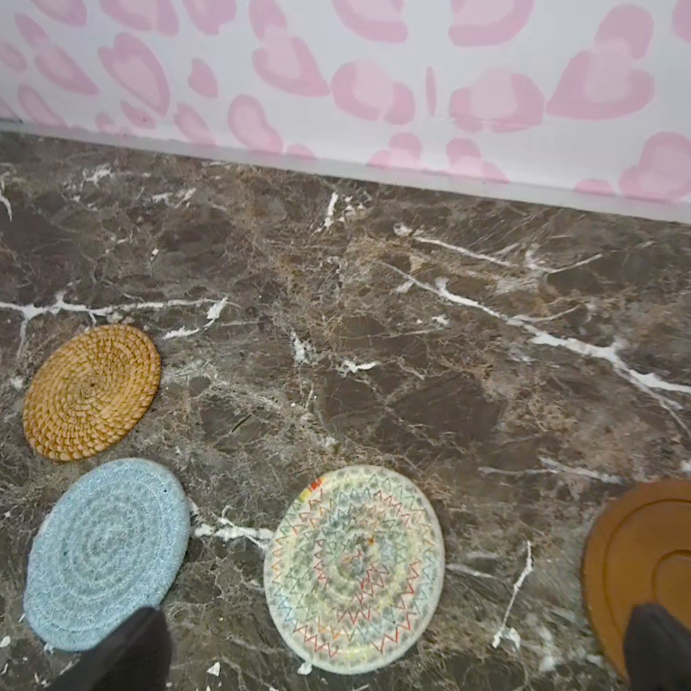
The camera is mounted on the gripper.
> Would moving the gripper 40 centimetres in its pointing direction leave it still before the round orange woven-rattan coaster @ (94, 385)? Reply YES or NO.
NO
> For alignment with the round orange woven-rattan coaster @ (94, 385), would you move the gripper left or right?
left
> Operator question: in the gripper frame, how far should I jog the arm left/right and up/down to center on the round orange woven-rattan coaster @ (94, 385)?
left 22.5 centimetres / down 8.8 centimetres
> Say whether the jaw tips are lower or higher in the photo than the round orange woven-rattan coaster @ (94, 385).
lower
